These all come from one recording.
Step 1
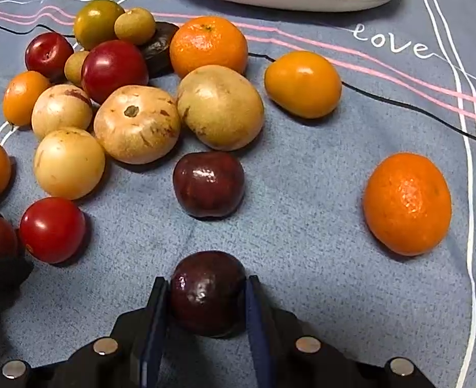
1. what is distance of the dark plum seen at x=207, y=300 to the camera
By my estimate, the dark plum seen at x=207, y=300 is 106 mm from the camera.
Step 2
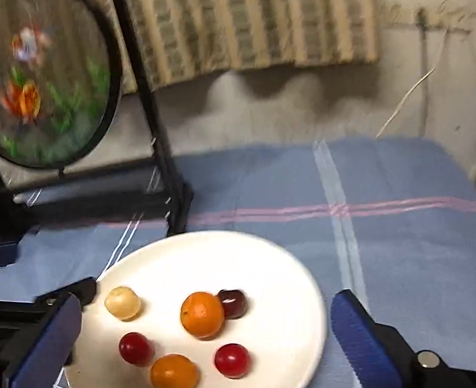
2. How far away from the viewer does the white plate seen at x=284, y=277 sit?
In camera coordinates, the white plate seen at x=284, y=277 has a depth of 315 mm.
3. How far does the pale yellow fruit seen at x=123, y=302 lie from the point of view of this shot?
From the viewpoint of this photo, the pale yellow fruit seen at x=123, y=302 is 302 mm away.
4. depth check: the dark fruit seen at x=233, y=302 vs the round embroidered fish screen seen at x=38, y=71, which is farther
In this photo, of the dark fruit seen at x=233, y=302 and the round embroidered fish screen seen at x=38, y=71, the more distant one is the round embroidered fish screen.
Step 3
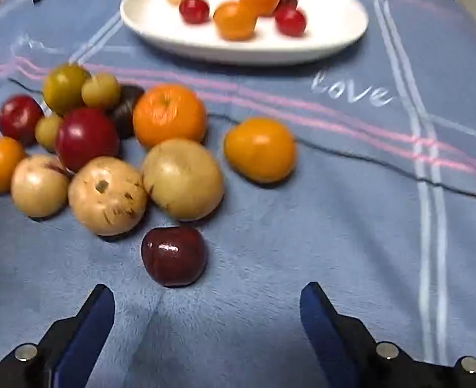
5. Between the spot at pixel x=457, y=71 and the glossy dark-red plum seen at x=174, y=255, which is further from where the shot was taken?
Between the spot at pixel x=457, y=71 and the glossy dark-red plum seen at x=174, y=255, the one that lies farther from the camera is the spot at pixel x=457, y=71.
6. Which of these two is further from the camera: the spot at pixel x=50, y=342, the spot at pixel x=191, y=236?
Of the spot at pixel x=50, y=342 and the spot at pixel x=191, y=236, the one farther from the camera is the spot at pixel x=191, y=236.
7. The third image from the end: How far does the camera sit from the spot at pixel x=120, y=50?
From the lens, the spot at pixel x=120, y=50 is about 159 mm away.
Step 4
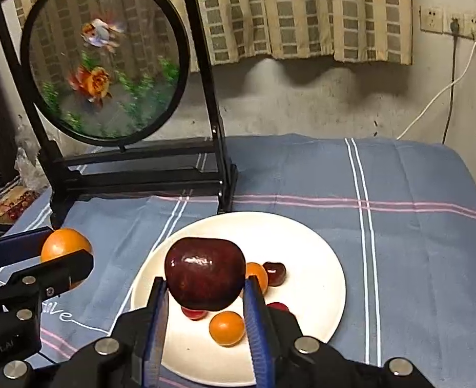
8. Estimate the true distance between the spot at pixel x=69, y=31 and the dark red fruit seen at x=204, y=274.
Straight-line distance, the spot at pixel x=69, y=31 to the dark red fruit seen at x=204, y=274: 462 mm.
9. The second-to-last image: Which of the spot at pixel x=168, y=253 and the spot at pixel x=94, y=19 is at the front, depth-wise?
The nearer to the camera, of the spot at pixel x=168, y=253 and the spot at pixel x=94, y=19, is the spot at pixel x=168, y=253.
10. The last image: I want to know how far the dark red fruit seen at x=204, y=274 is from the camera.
From the lens, the dark red fruit seen at x=204, y=274 is about 118 mm away.
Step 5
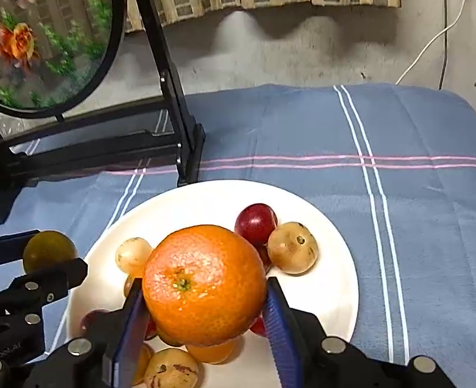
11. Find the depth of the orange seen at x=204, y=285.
The orange seen at x=204, y=285 has a depth from the camera of 94 mm.
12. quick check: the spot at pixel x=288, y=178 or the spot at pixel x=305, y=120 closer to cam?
Of the spot at pixel x=288, y=178 and the spot at pixel x=305, y=120, the one in front from the camera's view is the spot at pixel x=288, y=178.
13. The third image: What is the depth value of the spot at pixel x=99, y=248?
The spot at pixel x=99, y=248 appears at a camera distance of 163 mm.
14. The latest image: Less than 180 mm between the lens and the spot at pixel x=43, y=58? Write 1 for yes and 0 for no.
0
